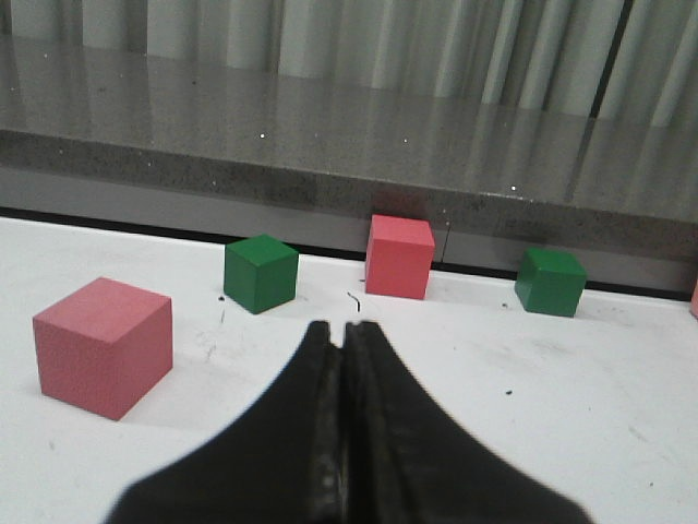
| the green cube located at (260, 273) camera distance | 45.3 centimeters |
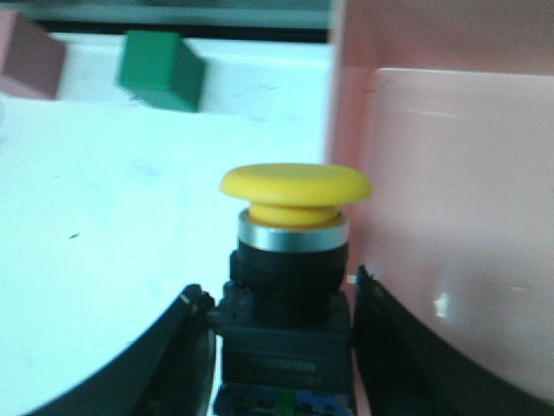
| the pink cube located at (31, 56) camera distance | 38.4 centimeters |
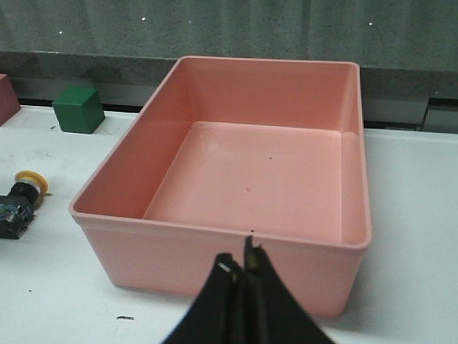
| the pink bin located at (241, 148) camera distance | 56.7 centimeters |
